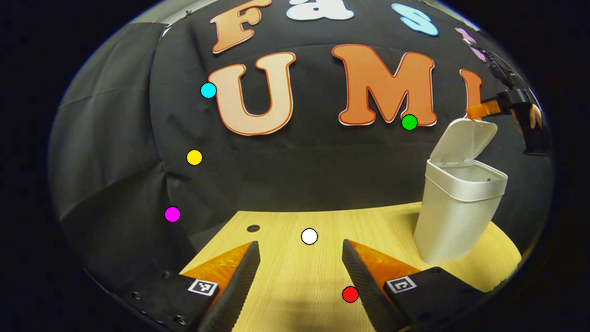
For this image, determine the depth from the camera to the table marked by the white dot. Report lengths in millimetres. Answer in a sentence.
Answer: The distance between the lens and the table marked by the white dot is 545 mm.
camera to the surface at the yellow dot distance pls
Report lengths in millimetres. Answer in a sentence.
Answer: The picture puts the surface at the yellow dot at a depth of 585 mm.
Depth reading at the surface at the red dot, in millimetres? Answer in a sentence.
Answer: The range from the camera to the surface at the red dot is 283 mm.
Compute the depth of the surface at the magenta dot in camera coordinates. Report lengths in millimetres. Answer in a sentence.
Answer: Along the camera's viewing axis, the surface at the magenta dot is 539 mm out.
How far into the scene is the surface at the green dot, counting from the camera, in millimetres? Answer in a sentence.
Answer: The surface at the green dot is at a depth of 459 mm.
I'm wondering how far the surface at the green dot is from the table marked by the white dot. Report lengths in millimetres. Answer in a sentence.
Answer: The actual distance between the table marked by the white dot and the surface at the green dot is close to 570 mm.
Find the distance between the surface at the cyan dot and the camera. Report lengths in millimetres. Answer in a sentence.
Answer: The camera is separated from the surface at the cyan dot by 504 mm.
